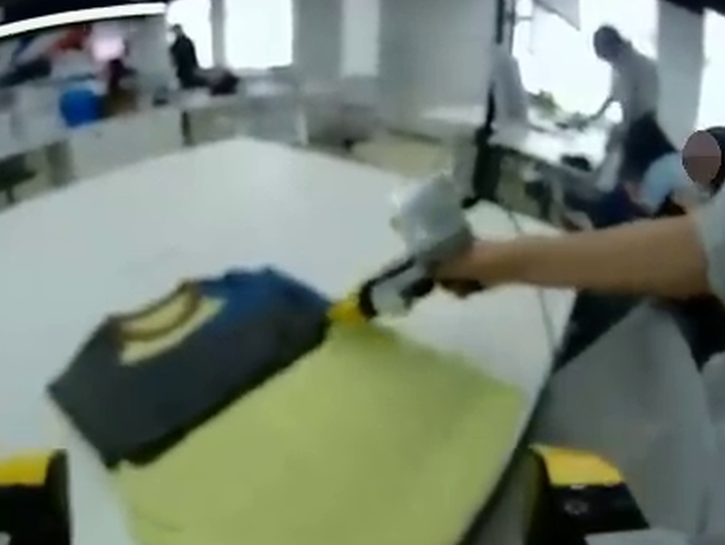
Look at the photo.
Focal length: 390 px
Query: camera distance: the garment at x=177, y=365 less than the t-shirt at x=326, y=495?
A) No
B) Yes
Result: A
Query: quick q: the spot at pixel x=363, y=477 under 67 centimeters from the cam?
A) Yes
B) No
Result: A
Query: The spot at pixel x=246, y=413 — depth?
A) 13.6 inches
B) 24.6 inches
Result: A
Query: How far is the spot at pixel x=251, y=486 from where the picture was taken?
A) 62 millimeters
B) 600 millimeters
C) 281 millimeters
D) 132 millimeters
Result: C
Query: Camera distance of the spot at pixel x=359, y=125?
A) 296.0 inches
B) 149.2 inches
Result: B
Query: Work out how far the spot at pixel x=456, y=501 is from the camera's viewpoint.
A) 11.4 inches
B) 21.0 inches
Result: A
